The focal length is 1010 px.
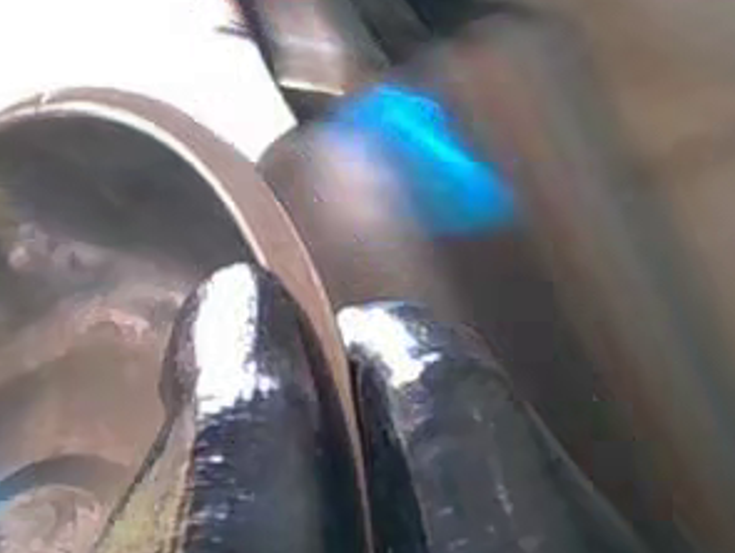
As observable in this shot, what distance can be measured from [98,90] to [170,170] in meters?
0.01

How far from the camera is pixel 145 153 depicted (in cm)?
13.3

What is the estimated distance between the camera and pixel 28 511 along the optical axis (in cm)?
17.0

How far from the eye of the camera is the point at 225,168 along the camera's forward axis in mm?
117

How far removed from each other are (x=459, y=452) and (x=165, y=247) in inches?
3.63

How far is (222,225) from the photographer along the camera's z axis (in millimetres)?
129

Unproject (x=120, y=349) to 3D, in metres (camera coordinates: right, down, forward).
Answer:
(-0.040, 0.012, 0.164)

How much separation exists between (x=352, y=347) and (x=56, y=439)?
102 mm

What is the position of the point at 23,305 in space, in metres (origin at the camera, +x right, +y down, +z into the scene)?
(-0.061, 0.005, 0.177)

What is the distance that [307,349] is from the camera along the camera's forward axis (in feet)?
0.27

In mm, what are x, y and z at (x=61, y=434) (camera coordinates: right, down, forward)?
(-52, 27, 170)

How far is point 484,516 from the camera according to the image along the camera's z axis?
63 millimetres

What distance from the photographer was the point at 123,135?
13.3 cm

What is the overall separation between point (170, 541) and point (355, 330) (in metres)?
0.03

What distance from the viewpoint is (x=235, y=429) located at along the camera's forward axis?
0.220ft

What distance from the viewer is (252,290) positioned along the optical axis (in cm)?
8.7
